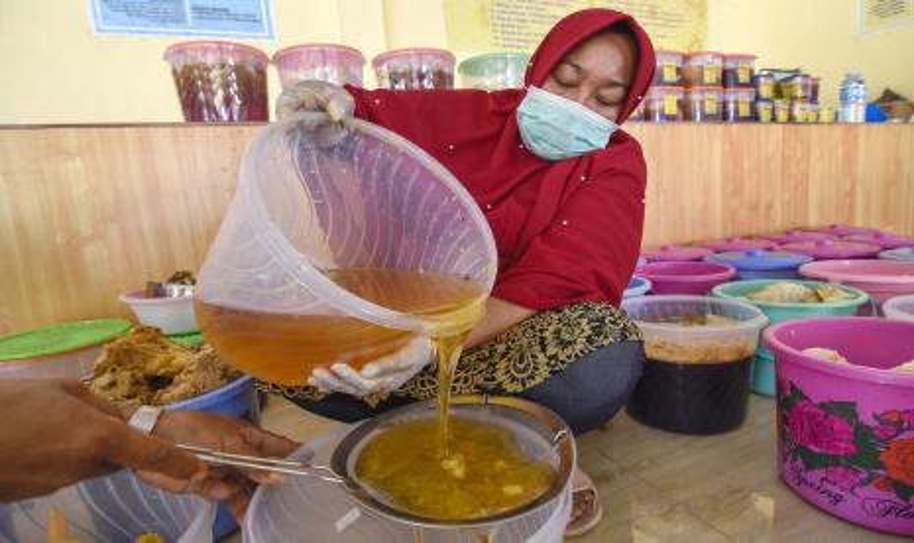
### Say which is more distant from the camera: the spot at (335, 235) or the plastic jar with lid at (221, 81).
The plastic jar with lid at (221, 81), it's more distant.

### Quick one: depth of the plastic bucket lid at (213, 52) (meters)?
Around 1.372 m.

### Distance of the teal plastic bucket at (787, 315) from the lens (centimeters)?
Somewhere near 127.8 cm.

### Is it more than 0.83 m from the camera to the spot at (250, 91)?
Yes.

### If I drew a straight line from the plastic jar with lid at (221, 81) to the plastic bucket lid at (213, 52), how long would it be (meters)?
Around 0.074 m.

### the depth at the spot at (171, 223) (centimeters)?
The depth is 139.5 cm.

